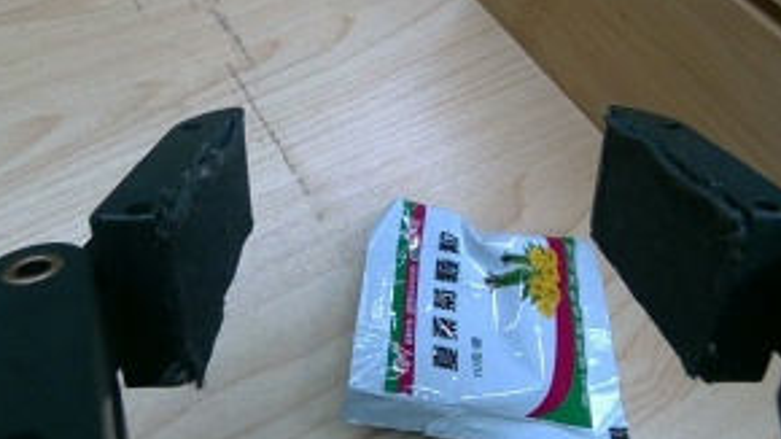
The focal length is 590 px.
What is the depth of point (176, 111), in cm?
20.7
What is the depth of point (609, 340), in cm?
17.5
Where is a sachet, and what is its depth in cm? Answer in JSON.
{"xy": [488, 338], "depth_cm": 16.4}
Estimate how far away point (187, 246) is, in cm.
7.8
